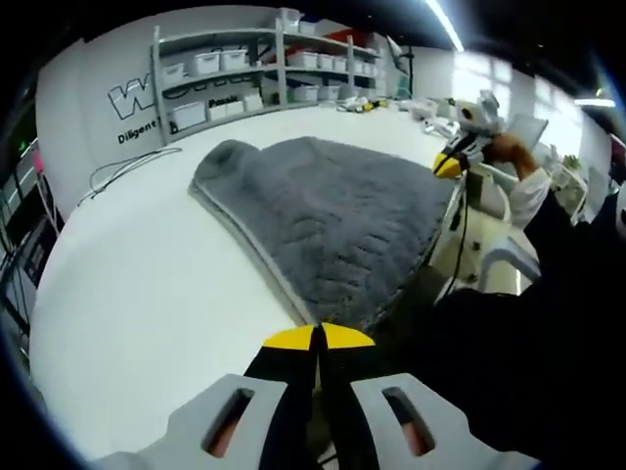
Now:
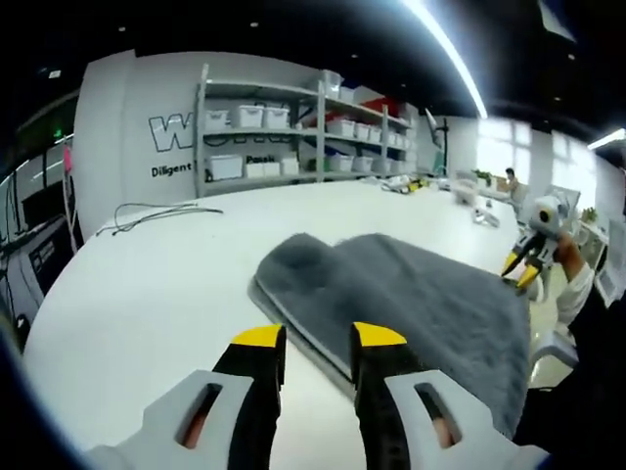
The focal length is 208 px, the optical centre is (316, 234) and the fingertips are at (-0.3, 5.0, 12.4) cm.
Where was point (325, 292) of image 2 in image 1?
[236, 174]
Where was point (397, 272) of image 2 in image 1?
[310, 161]
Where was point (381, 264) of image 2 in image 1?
[296, 156]
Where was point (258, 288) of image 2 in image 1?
[194, 185]
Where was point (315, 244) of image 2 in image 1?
[236, 144]
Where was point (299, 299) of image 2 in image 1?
[220, 182]
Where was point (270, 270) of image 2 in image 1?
[204, 170]
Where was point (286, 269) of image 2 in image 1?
[213, 166]
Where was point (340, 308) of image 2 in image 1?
[247, 185]
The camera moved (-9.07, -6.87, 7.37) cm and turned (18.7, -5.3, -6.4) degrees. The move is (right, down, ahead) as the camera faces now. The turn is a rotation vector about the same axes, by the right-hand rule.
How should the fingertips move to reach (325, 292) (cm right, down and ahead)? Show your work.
Same point in image 1: (236, 174)
Lens distortion: too large to triangulate
Depth: about 23.4 cm
Right of the camera = (x - centre x) * depth / focal length = (325 - 316) * 23.4 / 208 = 1.0 cm
Down from the camera = (y - centre y) * depth / focal length = (292 - 234) * 23.4 / 208 = 6.5 cm
From the fingertips = (right, down, depth) - fingertips = (1.0, 6.5, 23.4) - (-0.3, 5.0, 12.4) = (1.3, 1.5, 11.0) cm
If I closed now, would that point be between the fingertips? no
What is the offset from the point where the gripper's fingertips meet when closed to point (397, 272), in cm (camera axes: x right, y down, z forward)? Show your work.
Same point in image 1: (310, 161)
Lens distortion: too large to triangulate
Depth: about 29.0 cm
Right of the camera: about 12.0 cm
Down from the camera: about 5.6 cm
From the fingertips = (right, down, depth) - fingertips = (12.0, 5.6, 29.0) - (-0.3, 5.0, 12.4) = (12.3, 0.6, 16.6) cm
If I closed now, would that point be between the fingertips? no
